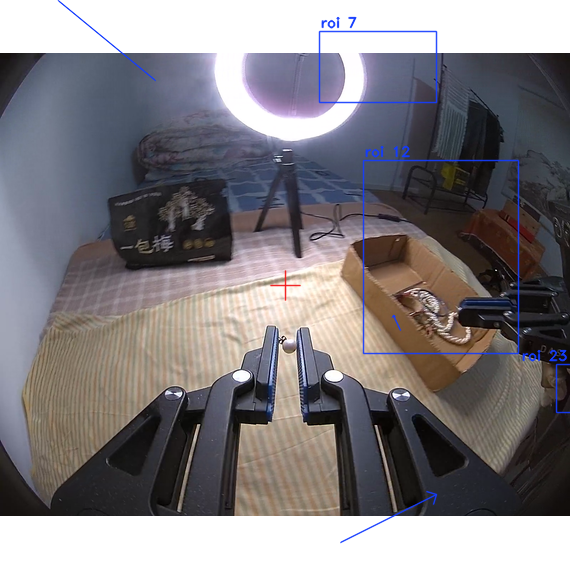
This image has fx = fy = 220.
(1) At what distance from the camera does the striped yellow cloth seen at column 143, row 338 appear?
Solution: roughly 251 mm
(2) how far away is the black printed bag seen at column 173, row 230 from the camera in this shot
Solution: roughly 339 mm
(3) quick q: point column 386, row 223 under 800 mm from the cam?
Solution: yes
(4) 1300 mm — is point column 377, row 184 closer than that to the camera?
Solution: no
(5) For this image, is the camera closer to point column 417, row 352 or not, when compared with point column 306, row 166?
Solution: yes
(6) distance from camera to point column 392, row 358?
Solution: roughly 256 mm
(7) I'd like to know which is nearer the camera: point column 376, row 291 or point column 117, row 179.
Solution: point column 376, row 291
